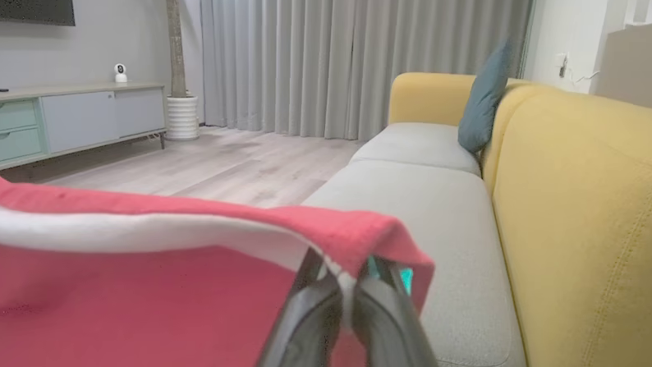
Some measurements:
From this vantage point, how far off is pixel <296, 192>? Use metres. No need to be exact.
approximately 2.39 m
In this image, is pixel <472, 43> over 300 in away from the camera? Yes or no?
no
